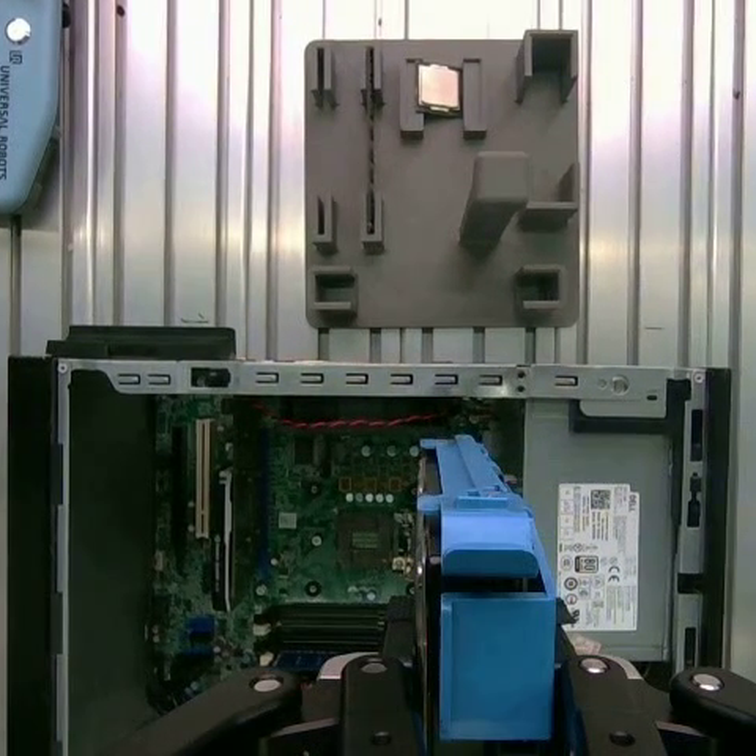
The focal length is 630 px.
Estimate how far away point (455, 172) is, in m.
0.473
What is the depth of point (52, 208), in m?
0.479
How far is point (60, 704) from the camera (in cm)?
31.4
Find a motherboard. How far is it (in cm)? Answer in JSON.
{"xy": [285, 500], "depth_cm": 46.6}
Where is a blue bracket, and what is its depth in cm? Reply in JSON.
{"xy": [500, 613], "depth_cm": 11.2}
